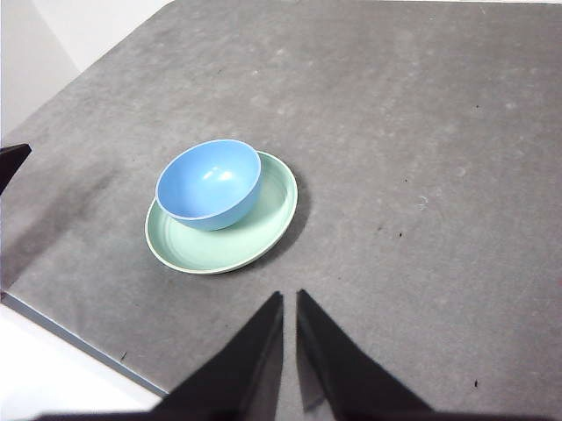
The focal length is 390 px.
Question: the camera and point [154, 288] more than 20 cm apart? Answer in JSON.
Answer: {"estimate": true}

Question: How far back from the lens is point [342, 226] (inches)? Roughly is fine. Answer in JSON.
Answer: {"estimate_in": 18}

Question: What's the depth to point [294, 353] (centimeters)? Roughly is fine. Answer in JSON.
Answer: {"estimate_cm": 39}

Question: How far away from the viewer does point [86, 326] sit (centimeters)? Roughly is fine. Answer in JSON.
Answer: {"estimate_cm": 46}

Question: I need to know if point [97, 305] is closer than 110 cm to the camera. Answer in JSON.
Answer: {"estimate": true}

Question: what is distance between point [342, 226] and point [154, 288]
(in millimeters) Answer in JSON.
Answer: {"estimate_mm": 235}

